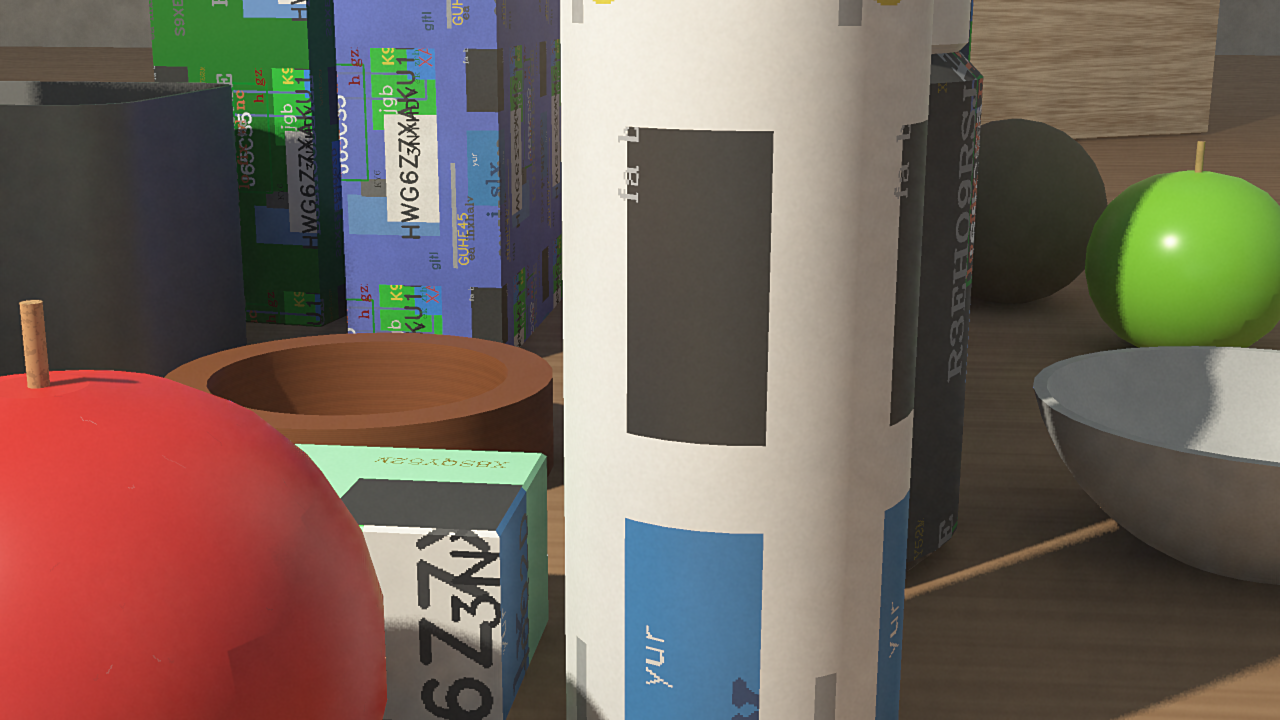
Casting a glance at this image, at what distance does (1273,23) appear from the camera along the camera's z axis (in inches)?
124.43

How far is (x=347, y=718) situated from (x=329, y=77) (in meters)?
0.40

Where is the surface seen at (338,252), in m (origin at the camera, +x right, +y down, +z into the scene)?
(-0.112, -0.040, 0.555)

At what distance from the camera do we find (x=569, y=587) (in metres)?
0.23

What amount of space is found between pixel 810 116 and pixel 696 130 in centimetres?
1.5

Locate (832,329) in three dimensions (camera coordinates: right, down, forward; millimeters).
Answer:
(26, -4, 200)

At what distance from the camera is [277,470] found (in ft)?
0.58

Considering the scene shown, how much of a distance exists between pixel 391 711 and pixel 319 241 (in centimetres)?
31.7

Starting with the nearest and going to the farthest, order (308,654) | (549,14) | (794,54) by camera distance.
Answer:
(308,654) < (794,54) < (549,14)

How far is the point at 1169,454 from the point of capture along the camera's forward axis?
28.9 cm

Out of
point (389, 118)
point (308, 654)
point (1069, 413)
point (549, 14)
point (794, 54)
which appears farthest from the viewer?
point (549, 14)

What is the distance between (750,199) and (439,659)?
0.327ft

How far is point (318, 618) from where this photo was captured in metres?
0.17

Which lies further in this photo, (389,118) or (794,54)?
(389,118)

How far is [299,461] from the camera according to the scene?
7.34 inches

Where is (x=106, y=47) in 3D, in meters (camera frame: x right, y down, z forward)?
(-1.202, -0.704, 3.354)

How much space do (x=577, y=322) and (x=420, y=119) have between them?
0.896 ft

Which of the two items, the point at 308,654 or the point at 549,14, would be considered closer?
the point at 308,654

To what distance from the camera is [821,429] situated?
20.3 cm

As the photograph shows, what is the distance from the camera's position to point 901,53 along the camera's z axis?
0.650 feet

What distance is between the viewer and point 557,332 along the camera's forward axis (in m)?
0.54

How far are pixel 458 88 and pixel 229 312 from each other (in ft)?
0.36

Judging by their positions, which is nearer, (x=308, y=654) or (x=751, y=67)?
(x=308, y=654)
